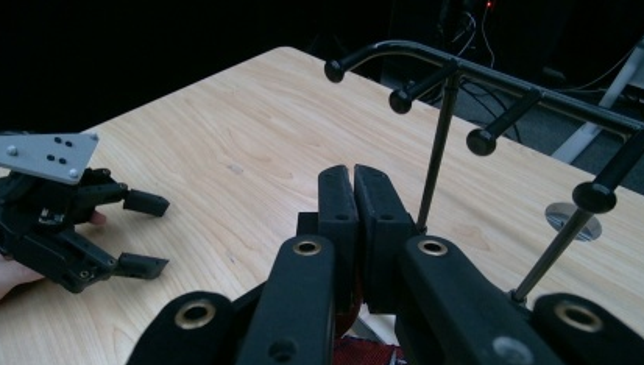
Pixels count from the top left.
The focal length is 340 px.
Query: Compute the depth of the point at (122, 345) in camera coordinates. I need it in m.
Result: ~0.271 m
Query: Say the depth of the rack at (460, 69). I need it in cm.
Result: ~18.4 cm
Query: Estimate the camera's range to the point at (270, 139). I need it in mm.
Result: ~452 mm
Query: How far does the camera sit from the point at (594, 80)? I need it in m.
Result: ~1.534 m
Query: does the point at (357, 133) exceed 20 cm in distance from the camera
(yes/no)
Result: Yes
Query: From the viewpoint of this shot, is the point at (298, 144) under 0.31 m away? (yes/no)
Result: No
